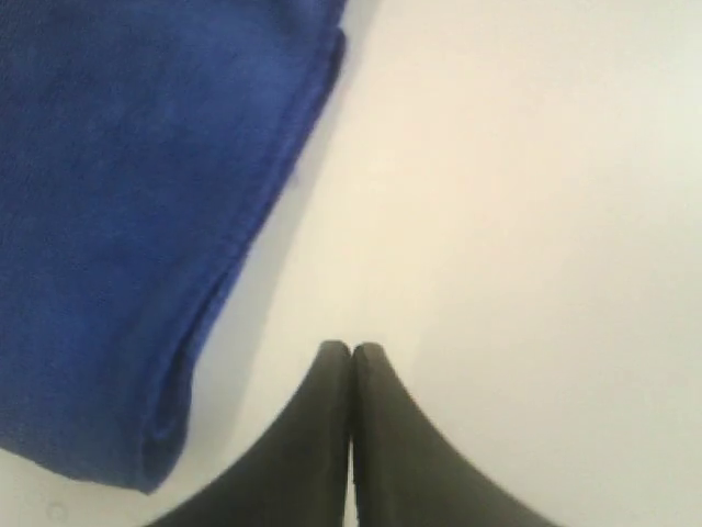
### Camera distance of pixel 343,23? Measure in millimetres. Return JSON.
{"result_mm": 163}

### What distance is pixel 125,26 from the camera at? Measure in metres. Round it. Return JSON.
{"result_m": 0.15}

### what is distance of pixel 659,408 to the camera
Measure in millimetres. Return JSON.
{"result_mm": 157}

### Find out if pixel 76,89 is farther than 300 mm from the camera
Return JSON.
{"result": false}

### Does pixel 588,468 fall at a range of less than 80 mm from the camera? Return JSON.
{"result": false}

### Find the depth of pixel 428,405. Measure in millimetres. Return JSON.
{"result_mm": 156}

